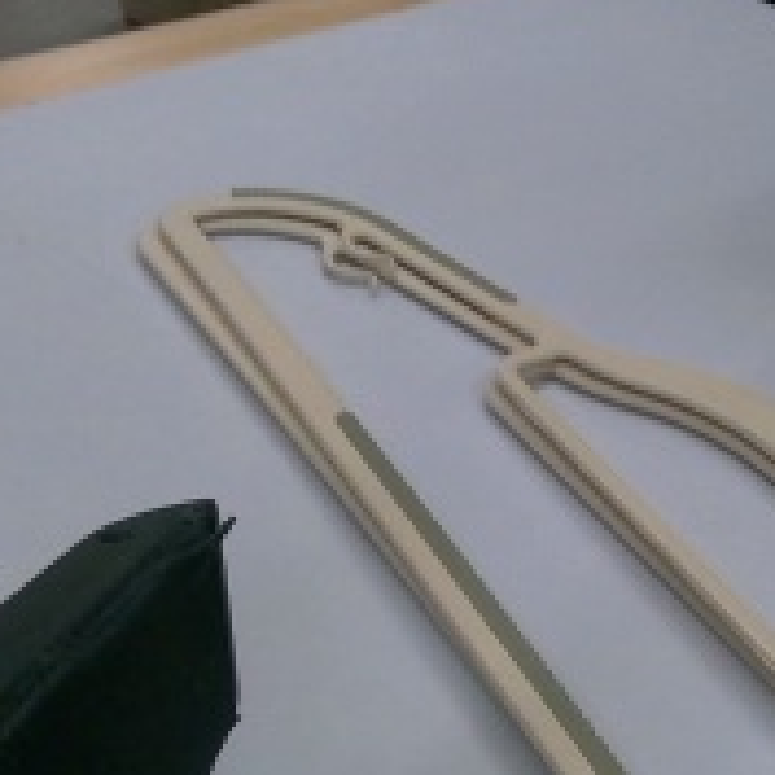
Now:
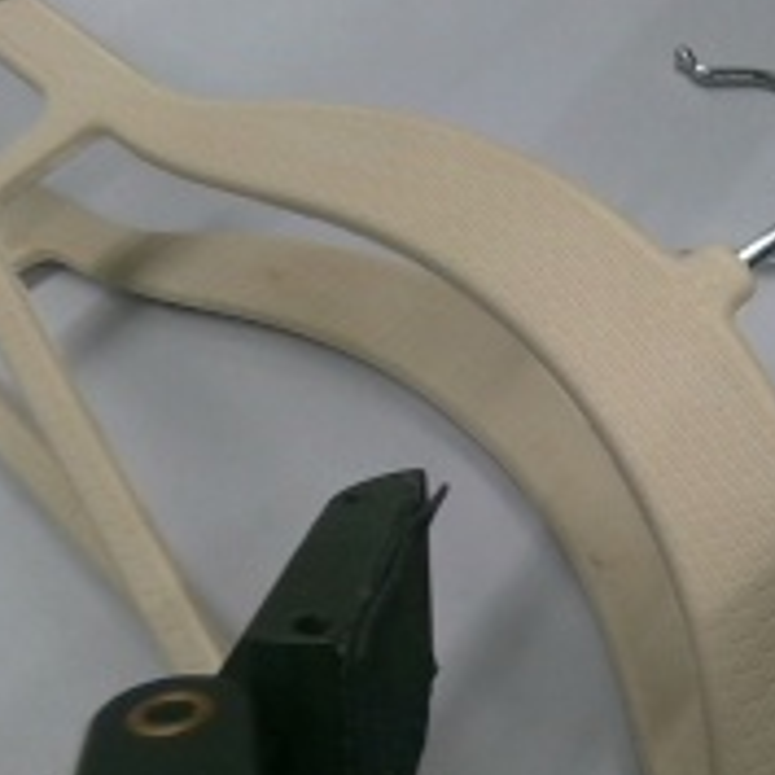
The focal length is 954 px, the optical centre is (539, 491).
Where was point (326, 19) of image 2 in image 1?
[679, 291]
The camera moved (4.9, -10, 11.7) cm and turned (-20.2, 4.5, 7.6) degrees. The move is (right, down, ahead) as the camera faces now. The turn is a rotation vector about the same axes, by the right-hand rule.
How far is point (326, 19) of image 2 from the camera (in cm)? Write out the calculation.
Match in image 1: (679, 291)
Lens distortion: small
With the camera's turn undone = (679, 291) rotated by (20.2, -4.5, -7.6) degrees = (562, -117)
Disparity in x = 562 − 326 = 236 px
Pixels from centre = 562 − 539 = 23 px
Depth = (focal length × move right − pixels from centre × move ahead) ÷ disparity = (954 × 4.9 − 23 × 11.7) ÷ 236 = (4674.6 − 269.1) ÷ 236 = 4405.5 ÷ 236 = 18.7 cm
